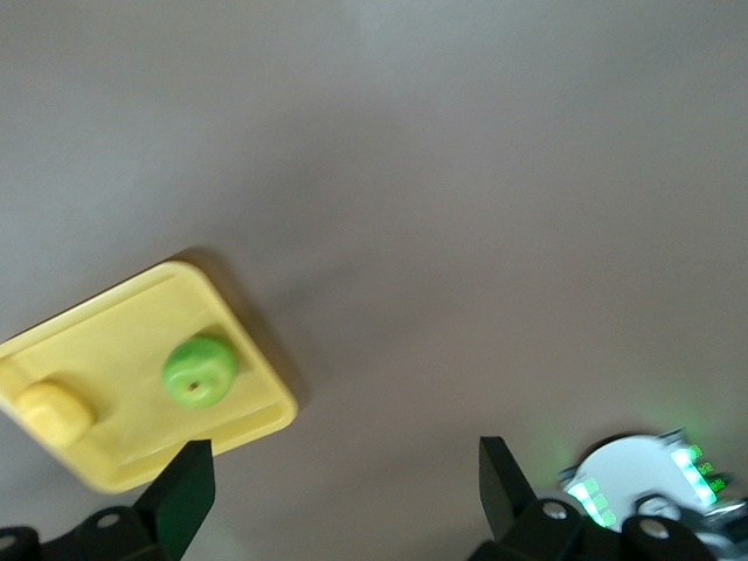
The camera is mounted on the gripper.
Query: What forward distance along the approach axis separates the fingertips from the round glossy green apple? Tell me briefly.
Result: 33.6 cm ahead.
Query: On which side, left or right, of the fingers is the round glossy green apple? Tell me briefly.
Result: Left, no doubt.
